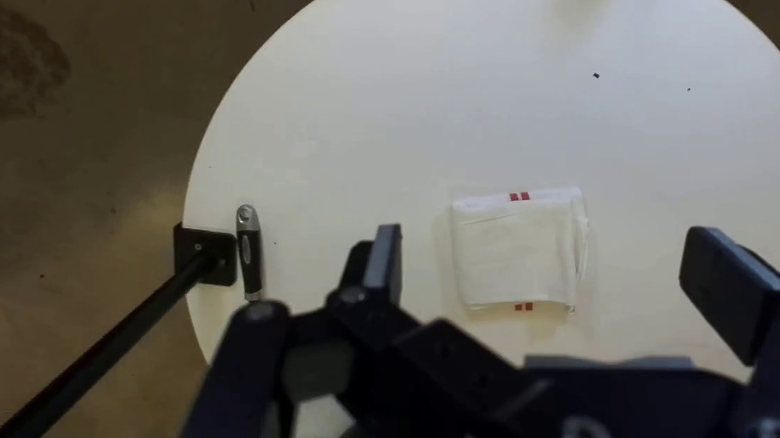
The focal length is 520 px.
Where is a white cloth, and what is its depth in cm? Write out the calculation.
Pixel: (518, 239)
Endpoints: (453, 252), (586, 248)
Size in pixels = sqrt((586 - 453)^2 + (252 - 248)^2) = 133 px
Actual size ≈ 17.8 cm
Distance = focal length * actual size / size in pixels = 520 * 17.8 / 133 = 69.6 cm
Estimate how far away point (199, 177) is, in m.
0.677
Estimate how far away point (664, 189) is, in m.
0.680
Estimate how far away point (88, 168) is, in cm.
143.9
